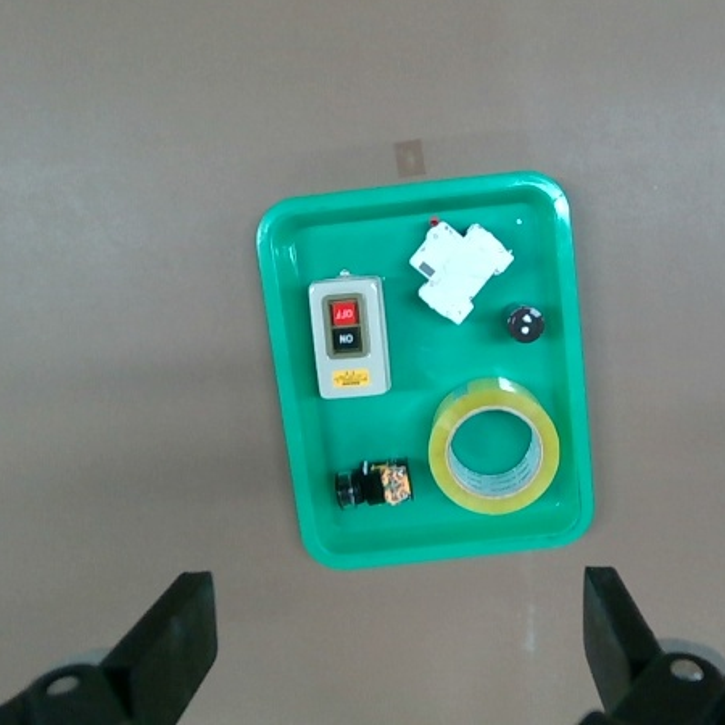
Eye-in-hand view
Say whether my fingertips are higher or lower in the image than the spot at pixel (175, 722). higher
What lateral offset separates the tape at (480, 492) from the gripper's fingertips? 4.4 cm right
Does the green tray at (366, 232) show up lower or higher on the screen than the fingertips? higher
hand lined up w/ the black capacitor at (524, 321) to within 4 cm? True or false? false
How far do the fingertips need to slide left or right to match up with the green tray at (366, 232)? 5.6 cm left
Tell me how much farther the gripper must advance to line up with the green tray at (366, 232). roughly 39.6 cm
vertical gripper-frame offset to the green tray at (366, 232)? 12.6 cm up
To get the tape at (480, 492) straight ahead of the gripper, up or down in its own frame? down
